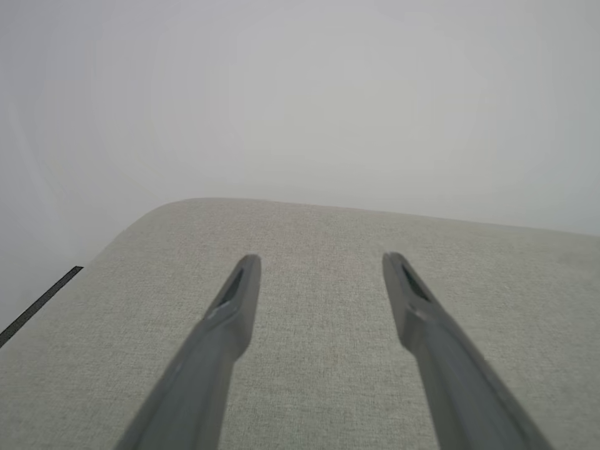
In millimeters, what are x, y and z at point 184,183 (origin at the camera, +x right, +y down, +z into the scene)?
(-238, -86, 625)

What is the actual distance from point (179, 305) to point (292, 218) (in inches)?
7.72

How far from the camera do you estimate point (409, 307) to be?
8.1 cm

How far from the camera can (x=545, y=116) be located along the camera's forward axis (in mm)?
509

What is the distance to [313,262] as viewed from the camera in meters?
0.35

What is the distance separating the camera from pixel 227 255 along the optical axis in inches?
14.40

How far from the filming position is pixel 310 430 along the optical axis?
0.671ft

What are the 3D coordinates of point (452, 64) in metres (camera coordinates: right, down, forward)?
(0.253, -0.270, 0.476)

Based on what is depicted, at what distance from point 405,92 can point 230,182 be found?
0.37m

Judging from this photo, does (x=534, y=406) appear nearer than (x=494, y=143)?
Yes

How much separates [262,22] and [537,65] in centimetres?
46.6

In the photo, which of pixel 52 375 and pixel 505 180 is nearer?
pixel 52 375

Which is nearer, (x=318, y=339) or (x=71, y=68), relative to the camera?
(x=318, y=339)

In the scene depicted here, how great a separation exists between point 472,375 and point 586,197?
2.580ft

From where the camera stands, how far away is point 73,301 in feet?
0.99

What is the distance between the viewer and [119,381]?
9.18 inches

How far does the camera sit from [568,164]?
554 mm

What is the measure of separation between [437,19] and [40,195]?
2.765 feet

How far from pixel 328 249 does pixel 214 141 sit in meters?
0.34

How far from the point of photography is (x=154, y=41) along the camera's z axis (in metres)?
0.49

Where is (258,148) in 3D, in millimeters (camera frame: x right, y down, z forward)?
(-83, -148, 579)
